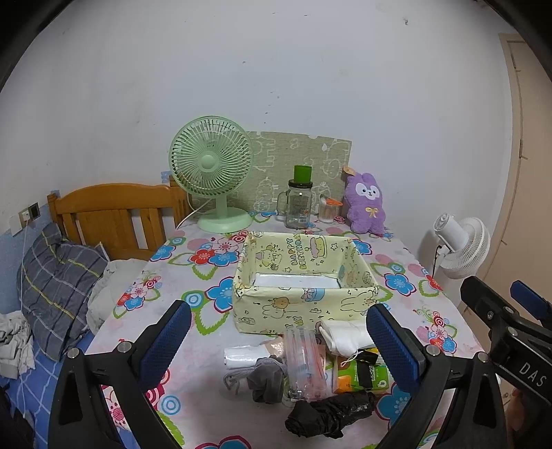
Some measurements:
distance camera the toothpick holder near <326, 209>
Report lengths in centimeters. Around 68.3 centimeters
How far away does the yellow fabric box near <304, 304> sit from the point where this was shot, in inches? Around 10.5 inches
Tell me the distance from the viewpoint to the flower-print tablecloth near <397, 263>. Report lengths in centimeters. Around 50.0 centimeters
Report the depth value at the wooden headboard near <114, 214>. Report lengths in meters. Around 0.710 meters
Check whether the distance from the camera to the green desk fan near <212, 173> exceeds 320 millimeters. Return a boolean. True
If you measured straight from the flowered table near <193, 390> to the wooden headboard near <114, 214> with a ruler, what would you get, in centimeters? Around 84.0 centimeters
